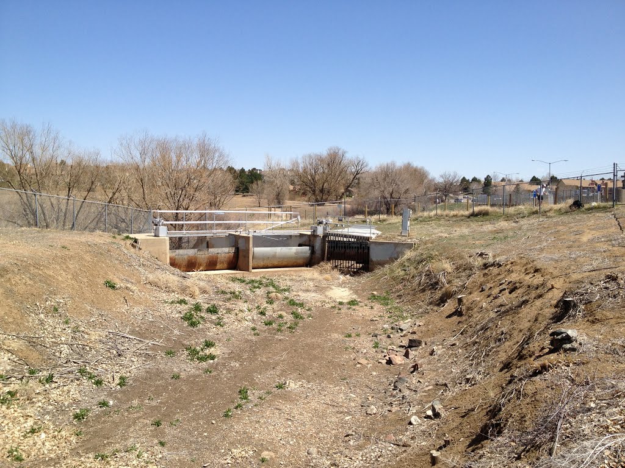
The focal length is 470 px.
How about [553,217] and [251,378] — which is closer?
[251,378]

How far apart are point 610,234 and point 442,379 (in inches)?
339

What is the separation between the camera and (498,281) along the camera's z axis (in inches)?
532

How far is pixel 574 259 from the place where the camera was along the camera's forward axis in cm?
1217

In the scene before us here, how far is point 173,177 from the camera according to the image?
2927 cm

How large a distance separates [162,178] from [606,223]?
2353 centimetres

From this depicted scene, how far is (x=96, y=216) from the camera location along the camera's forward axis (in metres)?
18.6

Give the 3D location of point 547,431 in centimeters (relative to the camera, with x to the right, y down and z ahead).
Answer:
(261, 221, 526)

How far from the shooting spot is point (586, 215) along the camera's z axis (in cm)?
2208

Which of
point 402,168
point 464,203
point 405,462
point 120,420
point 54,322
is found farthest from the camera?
point 402,168

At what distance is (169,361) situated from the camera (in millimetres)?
10320

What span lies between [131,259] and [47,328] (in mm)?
6100

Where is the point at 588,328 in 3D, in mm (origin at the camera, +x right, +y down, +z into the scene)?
(4396, 1504, 7535)

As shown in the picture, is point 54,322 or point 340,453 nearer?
point 340,453

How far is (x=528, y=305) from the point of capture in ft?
33.8

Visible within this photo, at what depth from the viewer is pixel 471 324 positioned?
1178 cm

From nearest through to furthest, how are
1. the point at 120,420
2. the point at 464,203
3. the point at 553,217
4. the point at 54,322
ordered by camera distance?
the point at 120,420 → the point at 54,322 → the point at 553,217 → the point at 464,203

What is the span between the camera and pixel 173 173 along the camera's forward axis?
29391 millimetres

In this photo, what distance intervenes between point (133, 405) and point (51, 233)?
32.7 feet

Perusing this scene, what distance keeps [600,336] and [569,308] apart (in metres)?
1.68

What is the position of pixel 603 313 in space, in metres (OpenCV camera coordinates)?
(4.84, 1.32, 7.85)

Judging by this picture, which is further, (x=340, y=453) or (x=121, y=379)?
(x=121, y=379)

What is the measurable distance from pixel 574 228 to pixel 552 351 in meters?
12.3
